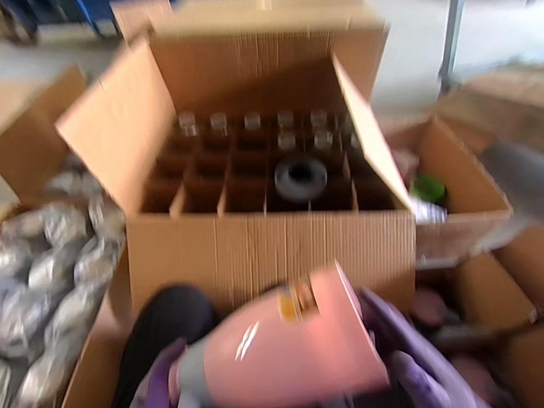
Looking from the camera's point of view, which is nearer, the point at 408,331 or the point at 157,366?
the point at 408,331

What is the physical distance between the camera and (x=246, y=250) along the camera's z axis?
0.625 metres

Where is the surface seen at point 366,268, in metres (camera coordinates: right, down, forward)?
(0.230, 0.156, 0.614)

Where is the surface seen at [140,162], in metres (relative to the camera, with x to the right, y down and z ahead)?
(-0.375, -0.118, 0.721)

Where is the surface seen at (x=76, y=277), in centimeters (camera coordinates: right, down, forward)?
(-56.6, 21.4, 73.1)

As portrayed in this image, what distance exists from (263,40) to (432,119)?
0.988 m

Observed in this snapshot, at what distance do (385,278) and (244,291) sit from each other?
0.350 meters

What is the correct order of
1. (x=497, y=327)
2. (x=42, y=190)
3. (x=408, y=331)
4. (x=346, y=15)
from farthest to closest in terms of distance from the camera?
(x=42, y=190) → (x=346, y=15) → (x=497, y=327) → (x=408, y=331)

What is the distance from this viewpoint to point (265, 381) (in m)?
0.367

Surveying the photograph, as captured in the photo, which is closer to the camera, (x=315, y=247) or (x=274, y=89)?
(x=315, y=247)

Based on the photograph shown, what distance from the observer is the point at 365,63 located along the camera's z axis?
838 mm

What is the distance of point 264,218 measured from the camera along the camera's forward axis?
61.6 centimetres

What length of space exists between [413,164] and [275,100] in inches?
34.14

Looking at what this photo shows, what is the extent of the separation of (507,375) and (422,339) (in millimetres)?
502

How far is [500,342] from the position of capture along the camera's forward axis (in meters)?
0.570

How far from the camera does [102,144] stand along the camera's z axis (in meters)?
0.557

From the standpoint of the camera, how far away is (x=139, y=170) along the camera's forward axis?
0.716 meters

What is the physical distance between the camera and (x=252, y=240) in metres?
0.621

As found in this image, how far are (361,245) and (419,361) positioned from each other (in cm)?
35.2

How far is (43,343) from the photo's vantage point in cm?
64.6

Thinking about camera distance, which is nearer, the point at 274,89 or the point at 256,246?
the point at 256,246

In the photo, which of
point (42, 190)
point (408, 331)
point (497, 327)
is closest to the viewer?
point (408, 331)

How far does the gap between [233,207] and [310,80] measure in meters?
0.497
